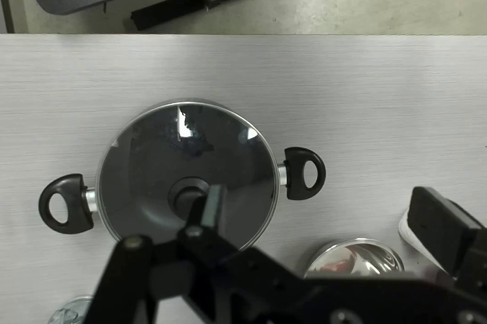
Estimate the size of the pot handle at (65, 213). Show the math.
Actual size ≈ 7.8 cm
Edge pixels: (59, 178), (69, 233)
Apparent size = sqrt((69 - 59)^2 + (233 - 178)^2) = 56 px
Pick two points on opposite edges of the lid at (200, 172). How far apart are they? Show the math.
Actual size ≈ 24.0 cm
Edge pixels: (100, 167), (278, 177)
Apparent size = sqrt((278 - 100)^2 + (177 - 167)^2) = 178 px
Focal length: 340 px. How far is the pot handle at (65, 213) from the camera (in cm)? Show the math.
Distance = focal length * actual size / apparent size = 340 * 7.8 / 56 = 47.4 cm
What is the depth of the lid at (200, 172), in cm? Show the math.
Distance = focal length * actual size / apparent size = 340 * 24.0 / 178 = 45.8 cm
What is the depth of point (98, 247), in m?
0.59
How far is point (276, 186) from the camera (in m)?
0.46
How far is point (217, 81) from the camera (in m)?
0.54
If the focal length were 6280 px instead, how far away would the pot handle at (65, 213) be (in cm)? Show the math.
Distance = focal length * actual size / apparent size = 6280 * 7.8 / 56 = 874.7 cm
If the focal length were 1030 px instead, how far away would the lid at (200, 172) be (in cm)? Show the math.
Distance = focal length * actual size / apparent size = 1030 * 24.0 / 178 = 138.9 cm
